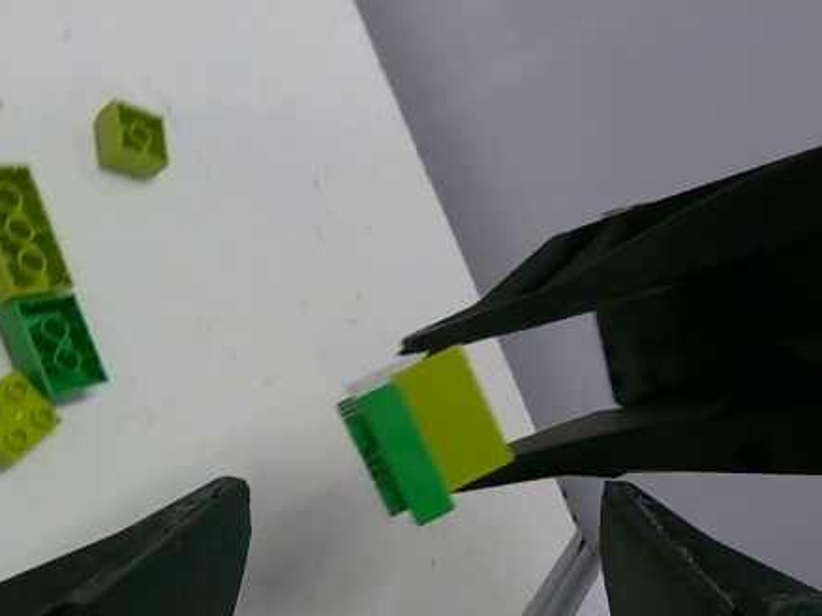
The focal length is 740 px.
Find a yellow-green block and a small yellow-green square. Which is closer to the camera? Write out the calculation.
Yellow-green block: pixel (4, 417), depth ~ 32.9 cm
Small yellow-green square: pixel (134, 138), depth ~ 41.7 cm
Compare the depths: 32.9 < 41.7
Closer to the camera: yellow-green block
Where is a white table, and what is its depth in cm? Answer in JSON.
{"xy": [274, 237], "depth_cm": 51.9}
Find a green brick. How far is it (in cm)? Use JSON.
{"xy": [53, 344], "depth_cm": 35.5}
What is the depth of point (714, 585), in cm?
9.0
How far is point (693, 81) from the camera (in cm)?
63.1
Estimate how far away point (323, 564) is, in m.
0.486
